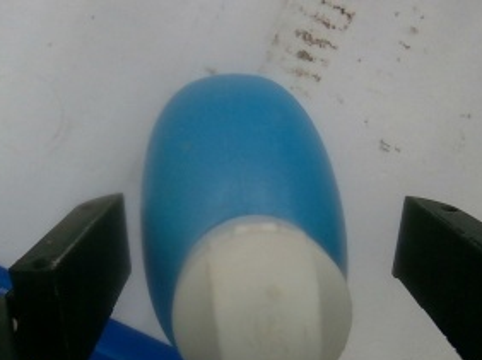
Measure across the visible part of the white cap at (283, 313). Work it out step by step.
True size ≈ 2.7 cm
Edges: (173, 313), (349, 313)
Size in the image = 349 − 173 = 176 px
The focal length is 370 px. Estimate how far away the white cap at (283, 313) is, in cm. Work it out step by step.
Depth = focal length × true size ÷ size in the image = 370 × 2.7 ÷ 176 = 5.7 cm
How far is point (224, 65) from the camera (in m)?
0.235
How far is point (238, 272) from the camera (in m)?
0.062
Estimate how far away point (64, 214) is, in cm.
24.7
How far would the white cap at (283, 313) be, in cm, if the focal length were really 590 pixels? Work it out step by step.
Depth = focal length × true size ÷ size in the image = 590 × 2.7 ÷ 176 = 9.1 cm
